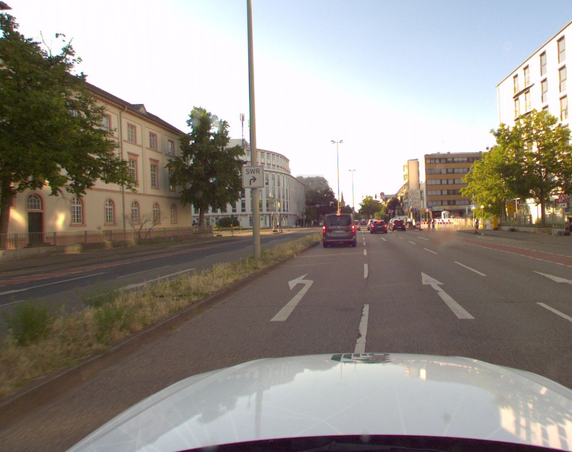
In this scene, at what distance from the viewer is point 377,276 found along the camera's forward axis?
373 inches

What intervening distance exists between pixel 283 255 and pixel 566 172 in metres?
23.0

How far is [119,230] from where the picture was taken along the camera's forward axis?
119 feet

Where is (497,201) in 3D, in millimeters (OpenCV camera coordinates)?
(24251, -2721, 37005)

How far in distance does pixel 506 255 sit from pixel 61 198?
3057 cm

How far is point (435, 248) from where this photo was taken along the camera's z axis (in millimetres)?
17160

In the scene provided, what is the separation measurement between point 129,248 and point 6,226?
8.00 metres

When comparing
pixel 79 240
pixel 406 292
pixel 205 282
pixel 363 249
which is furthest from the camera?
pixel 79 240

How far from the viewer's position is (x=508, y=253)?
1343cm

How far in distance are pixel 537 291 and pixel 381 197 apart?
52.1 metres

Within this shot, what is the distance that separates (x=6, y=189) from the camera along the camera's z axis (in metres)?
22.4

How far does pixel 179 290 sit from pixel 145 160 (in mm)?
36157

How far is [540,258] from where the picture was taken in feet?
37.2

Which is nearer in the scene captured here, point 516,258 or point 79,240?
point 516,258

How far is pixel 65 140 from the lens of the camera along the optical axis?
19448 millimetres

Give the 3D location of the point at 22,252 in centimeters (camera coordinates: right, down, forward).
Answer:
(-1354, 134, 2223)

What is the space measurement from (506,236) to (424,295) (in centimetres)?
2292

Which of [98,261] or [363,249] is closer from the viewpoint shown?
[363,249]

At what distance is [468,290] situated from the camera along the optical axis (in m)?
6.97

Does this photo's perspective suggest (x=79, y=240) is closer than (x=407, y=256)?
No

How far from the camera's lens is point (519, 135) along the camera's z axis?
86.3 feet

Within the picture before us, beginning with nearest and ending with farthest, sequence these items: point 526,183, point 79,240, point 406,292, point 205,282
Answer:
point 406,292 → point 205,282 → point 526,183 → point 79,240

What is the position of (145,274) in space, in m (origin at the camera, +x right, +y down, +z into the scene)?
(-4.34, 1.55, 12.79)
